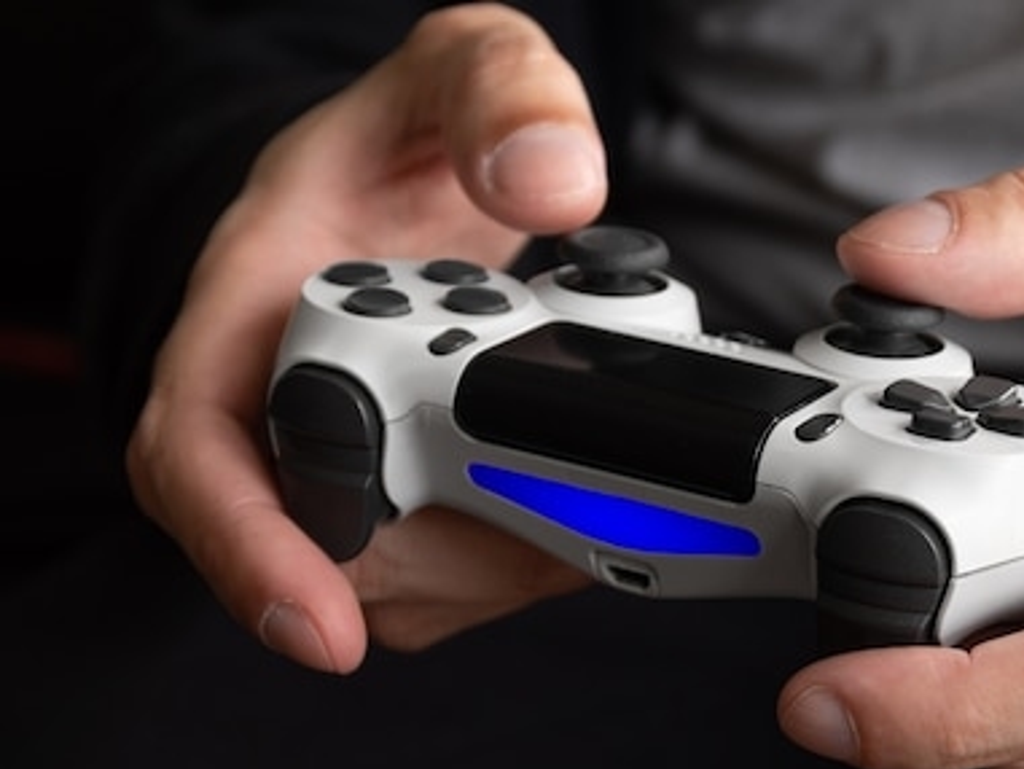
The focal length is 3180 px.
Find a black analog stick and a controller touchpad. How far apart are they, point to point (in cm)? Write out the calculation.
Black analog stick: pixel (882, 324), depth ~ 52.1 cm
Controller touchpad: pixel (630, 407), depth ~ 51.0 cm
Offset across the image ~ 4.3 cm
Depth offset = 52.1 - 51.0 = 1.1 cm
Total distance = sqrt(offset across the image**2 + depth offset**2) = sqrt(4.3**2 + 1.1**2) = 4.4 cm
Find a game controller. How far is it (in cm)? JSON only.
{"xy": [705, 444], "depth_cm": 50.4}
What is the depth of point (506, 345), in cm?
53.1
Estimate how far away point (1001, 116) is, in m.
0.668
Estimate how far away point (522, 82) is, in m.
0.564
